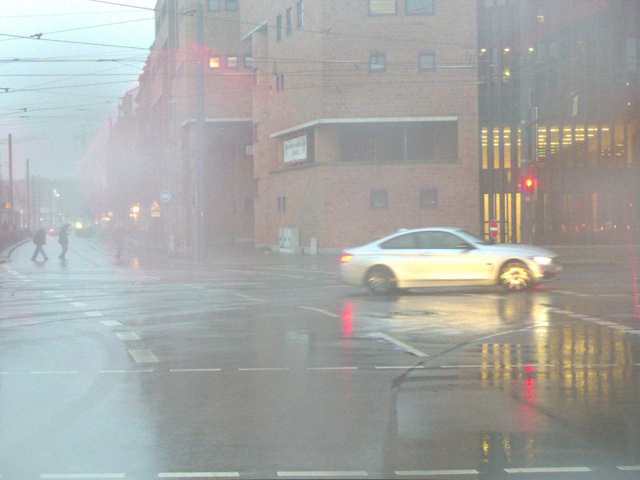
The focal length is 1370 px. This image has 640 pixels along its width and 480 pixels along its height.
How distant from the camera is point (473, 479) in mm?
8143

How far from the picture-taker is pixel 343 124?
68275mm

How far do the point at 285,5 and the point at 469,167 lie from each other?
54.0ft

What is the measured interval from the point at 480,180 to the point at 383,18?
359 inches

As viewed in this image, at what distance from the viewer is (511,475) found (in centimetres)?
821

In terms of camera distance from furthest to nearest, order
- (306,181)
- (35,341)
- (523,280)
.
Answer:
(306,181)
(35,341)
(523,280)

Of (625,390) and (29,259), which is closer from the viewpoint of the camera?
(625,390)

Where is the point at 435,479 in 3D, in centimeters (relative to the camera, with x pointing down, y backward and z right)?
(140, -809, 68)

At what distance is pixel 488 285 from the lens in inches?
1095

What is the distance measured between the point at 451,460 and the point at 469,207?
2289 inches

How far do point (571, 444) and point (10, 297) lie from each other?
5026 cm

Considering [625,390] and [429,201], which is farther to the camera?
[429,201]

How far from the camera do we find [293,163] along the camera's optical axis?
76.7 meters

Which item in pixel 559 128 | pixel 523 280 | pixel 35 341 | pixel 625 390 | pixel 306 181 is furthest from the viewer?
pixel 306 181

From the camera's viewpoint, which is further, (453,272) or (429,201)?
(429,201)

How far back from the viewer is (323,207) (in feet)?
225

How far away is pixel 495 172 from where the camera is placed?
66872 millimetres

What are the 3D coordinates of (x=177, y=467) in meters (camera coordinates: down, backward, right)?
(1.40, -8.46, -0.88)

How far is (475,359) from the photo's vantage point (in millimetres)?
27826

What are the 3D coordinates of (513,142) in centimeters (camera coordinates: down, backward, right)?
(-471, -6630, 937)

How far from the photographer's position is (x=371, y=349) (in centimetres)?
2844

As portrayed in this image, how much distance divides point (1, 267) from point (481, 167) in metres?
23.4

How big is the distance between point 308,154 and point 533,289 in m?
45.5
